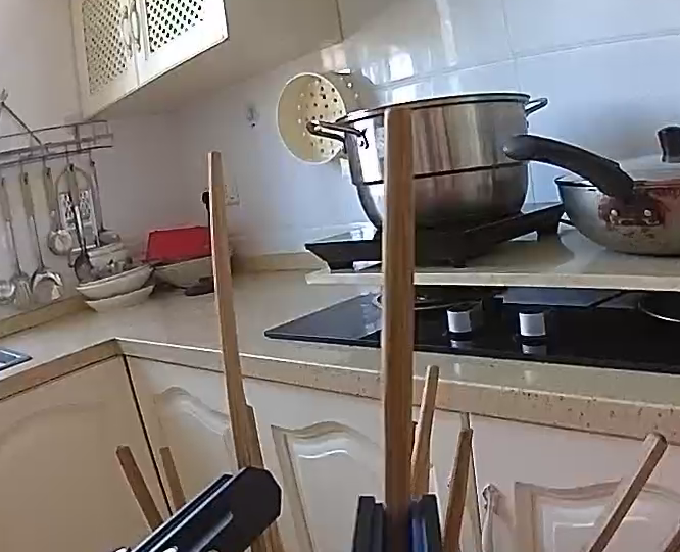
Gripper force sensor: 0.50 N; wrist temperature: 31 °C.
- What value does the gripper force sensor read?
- The gripper force sensor reads 0.50 N.
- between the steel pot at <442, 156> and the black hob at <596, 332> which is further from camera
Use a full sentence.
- As for the steel pot at <442, 156> and the black hob at <596, 332>, the farther away is the steel pot.
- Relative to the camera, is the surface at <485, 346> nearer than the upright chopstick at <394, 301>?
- No
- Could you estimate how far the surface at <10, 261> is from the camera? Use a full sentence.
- From where the picture was taken, the surface at <10, 261> is about 151.2 centimeters away.
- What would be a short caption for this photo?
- Wooden sticks in a home kitchen
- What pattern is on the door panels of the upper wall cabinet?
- Lattice
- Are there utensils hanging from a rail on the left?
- Yes, several
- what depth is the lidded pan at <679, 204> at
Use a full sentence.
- The lidded pan at <679, 204> appears at a camera distance of 57.3 centimeters.
